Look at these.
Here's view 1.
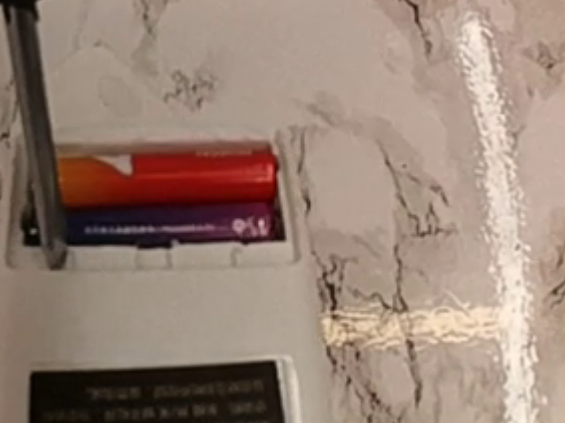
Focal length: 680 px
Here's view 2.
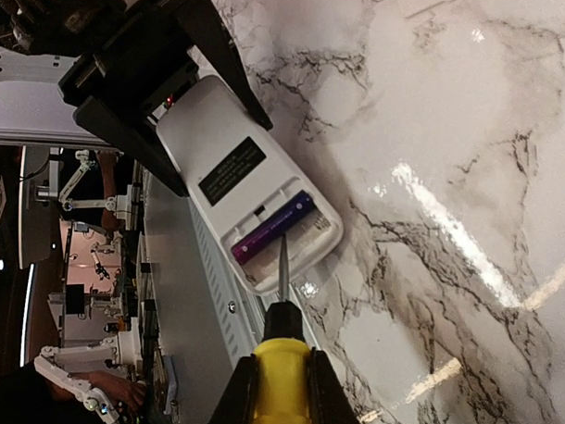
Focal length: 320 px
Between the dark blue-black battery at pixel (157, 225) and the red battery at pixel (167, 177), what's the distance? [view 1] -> The dark blue-black battery at pixel (157, 225) and the red battery at pixel (167, 177) are 0.9 centimeters apart.
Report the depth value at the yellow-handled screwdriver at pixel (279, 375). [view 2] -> The yellow-handled screwdriver at pixel (279, 375) has a depth from the camera of 8.0 centimeters.
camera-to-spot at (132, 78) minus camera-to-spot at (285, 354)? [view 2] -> The distance from the camera to the spot at (132, 78) minus the distance to the spot at (285, 354) comes out to 7.5 centimeters.
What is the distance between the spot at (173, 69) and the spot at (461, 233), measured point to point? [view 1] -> The segment joining the spot at (173, 69) and the spot at (461, 233) has a length of 10.8 centimeters.
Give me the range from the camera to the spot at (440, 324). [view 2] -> The distance between the camera and the spot at (440, 324) comes out to 9.8 centimeters.
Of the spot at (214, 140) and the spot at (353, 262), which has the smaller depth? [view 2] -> In the comparison between the spot at (214, 140) and the spot at (353, 262), the closer to the camera is the spot at (353, 262).
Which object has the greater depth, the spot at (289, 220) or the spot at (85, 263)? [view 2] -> When the spot at (289, 220) and the spot at (85, 263) are compared by camera distance, the farther is the spot at (85, 263).
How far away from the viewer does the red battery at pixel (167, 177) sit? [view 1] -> The depth of the red battery at pixel (167, 177) is 12.0 centimeters.
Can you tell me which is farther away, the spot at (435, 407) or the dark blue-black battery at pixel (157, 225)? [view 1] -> Looking at the spot at (435, 407) and the dark blue-black battery at pixel (157, 225), the one further back is the spot at (435, 407).
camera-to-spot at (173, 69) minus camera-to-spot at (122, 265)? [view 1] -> The spot at (173, 69) is more remote from the camera than the spot at (122, 265) by 11.4 centimeters.
